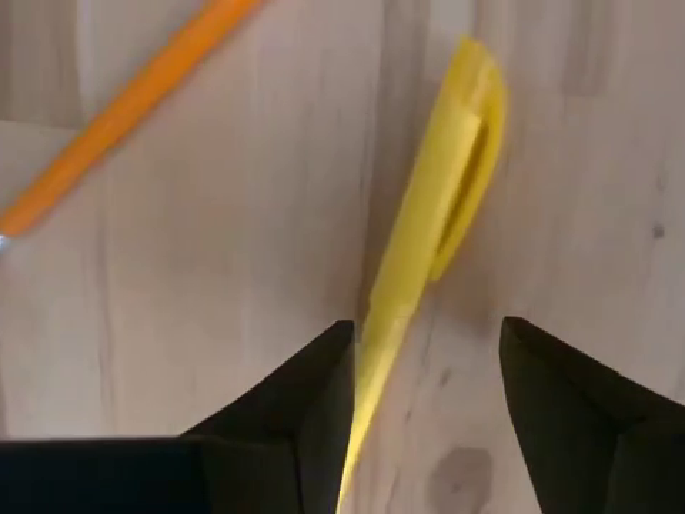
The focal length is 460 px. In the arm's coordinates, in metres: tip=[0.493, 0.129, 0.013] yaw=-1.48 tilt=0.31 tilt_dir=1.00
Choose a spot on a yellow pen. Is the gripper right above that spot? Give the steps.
Yellow pen: pixel (431, 214)
Going straight down, the gripper lands at: (431, 326)
Error right in the picture ≈ 0.001 m
Error up in the picture ≈ 0.029 m
Picture right, in the arm's axes = (cos(yaw), sin(yaw)) = (cos(-1.48), sin(-1.48)) = (0.091, -0.996)
Picture up, in the arm's axes = (-sin(yaw), cos(yaw)) = (0.996, 0.091)
Move = error right × picture right + error up × picture up = 0.001 × (0.091, -0.996) + 0.029 × (0.996, 0.091) = (0.029, 0.002) m
Goal = tip + move = (0.493, 0.129) + (0.029, 0.002) = (0.522, 0.131) m
Distance to move = √(0.029² + 0.002²) = 0.029 m
Lined up (within 0.02 m)? 0.029 ≥ 0.02, so no
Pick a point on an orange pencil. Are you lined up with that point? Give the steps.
Orange pencil: pixel (104, 130)
Going straight down, the gripper lands at: (431, 326)
Error right in the picture ≈ -0.085 m
Error up in the picture ≈ 0.049 m
Picture right, in the arm's axes = (cos(yaw), sin(yaw)) = (cos(-1.48), sin(-1.48)) = (0.091, -0.996)
Picture up, in the arm's axes = (-sin(yaw), cos(yaw)) = (0.996, 0.091)
Move = error right × picture right + error up × picture up = -0.085 × (0.091, -0.996) + 0.049 × (0.996, 0.091) = (0.041, 0.089) m
Goal = tip + move = (0.493, 0.129) + (0.041, 0.089) = (0.534, 0.218) m
Distance to move = √(0.041² + 0.089²) = 0.098 m
Lined up (within 0.02 m)? 0.098 ≥ 0.02, so no
